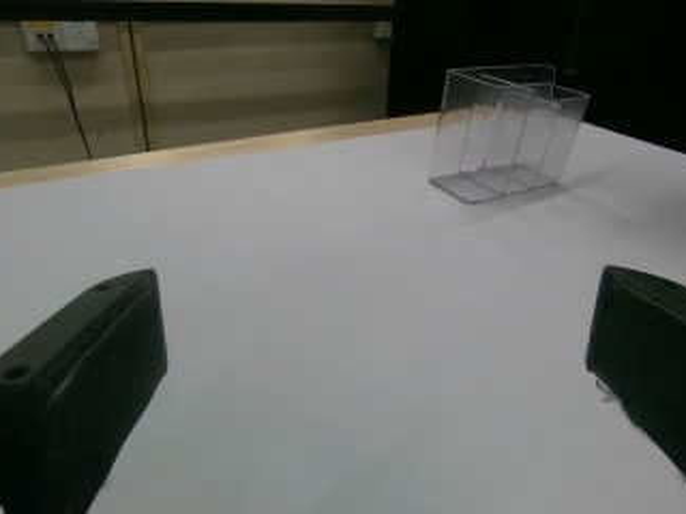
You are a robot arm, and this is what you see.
depth check: the point at (442,273) vs the point at (213,99), which is farther

That's the point at (213,99).

What distance is there between the point at (442,273) and the point at (421,204)? Round it.

Around 0.10 m.

What depth would a depth sensor at the camera report for the point at (179,339)? Round it.

I'd estimate 0.24 m.

Please tell me whether the point at (676,191) or the point at (421,204) is farther from the camera.

My answer is the point at (676,191).

Tell me the distance from the camera to the point at (221,210). Round it.

Depth: 0.36 m.

I need to know: is the point at (661,172) over 0.3 m from the camera?

yes

Calculate the distance from the point at (213,99) to the point at (179,339). Round it.

About 1.45 m, straight-line.

